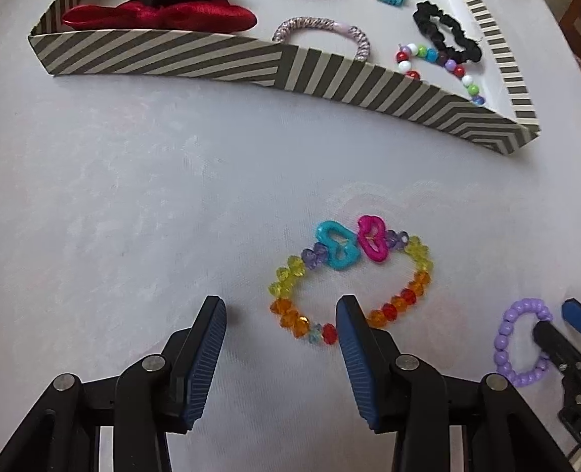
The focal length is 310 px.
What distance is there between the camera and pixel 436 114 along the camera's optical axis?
0.16m

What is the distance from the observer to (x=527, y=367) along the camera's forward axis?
0.510ft

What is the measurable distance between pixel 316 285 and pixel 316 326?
0.061 feet

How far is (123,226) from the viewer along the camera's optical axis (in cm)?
12.7

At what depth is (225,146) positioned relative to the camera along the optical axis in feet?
0.47

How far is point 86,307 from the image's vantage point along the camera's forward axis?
0.12 meters

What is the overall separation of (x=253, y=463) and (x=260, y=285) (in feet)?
0.28

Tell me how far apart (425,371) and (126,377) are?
8.0 centimetres

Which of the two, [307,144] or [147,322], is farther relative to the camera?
[307,144]

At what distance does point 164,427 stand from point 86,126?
14.8 centimetres

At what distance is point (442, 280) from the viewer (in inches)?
6.09

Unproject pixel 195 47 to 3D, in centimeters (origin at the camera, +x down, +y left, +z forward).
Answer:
(-9.0, 4.5, 12.4)

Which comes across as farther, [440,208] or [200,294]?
[440,208]

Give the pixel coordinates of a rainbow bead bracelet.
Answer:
(418, 284)

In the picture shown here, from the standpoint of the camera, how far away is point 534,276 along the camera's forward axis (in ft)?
0.57

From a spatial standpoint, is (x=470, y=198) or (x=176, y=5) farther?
(x=470, y=198)

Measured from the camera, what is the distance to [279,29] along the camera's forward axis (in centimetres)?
16.2

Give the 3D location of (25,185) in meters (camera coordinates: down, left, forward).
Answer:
(-0.025, 0.139, 0.117)
